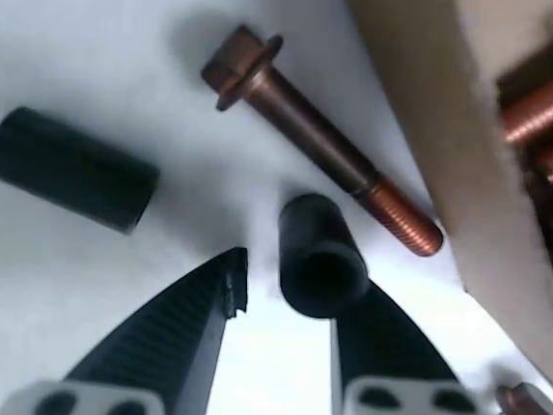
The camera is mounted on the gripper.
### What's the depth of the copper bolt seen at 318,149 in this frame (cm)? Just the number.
11.2

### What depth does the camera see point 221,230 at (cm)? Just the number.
13.0

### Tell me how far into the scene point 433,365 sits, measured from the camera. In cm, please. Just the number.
9.0

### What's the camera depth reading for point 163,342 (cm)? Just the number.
9.6

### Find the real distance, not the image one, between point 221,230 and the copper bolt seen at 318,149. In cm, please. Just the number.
3.9

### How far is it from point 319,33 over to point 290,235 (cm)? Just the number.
5.1

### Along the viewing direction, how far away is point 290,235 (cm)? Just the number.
11.3

